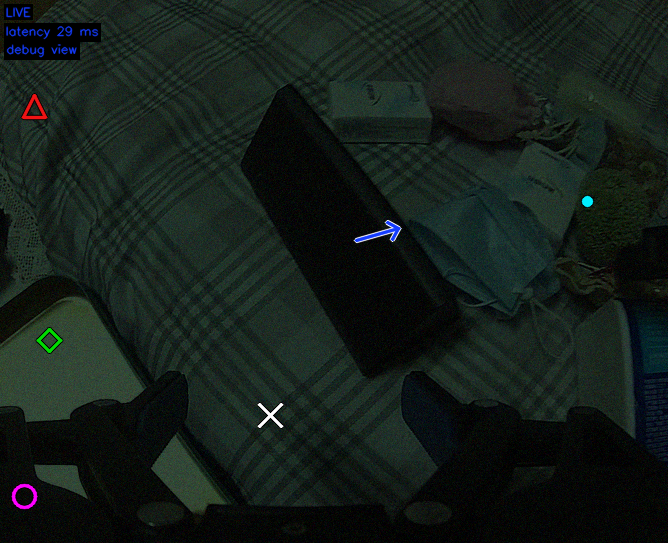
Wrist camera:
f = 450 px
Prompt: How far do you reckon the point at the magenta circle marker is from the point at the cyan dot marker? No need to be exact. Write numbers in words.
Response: Twenty-nine centimetres.

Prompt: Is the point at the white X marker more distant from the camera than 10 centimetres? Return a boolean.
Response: True

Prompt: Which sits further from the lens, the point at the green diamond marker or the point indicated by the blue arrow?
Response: The point at the green diamond marker.

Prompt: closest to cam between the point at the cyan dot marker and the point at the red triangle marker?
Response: The point at the cyan dot marker.

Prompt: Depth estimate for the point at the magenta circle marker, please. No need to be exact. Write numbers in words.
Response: Five centimetres.

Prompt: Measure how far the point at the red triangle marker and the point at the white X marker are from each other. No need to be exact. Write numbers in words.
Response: Thirty-eight centimetres.

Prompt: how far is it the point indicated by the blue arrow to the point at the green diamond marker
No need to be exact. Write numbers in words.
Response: Twenty-eight centimetres.

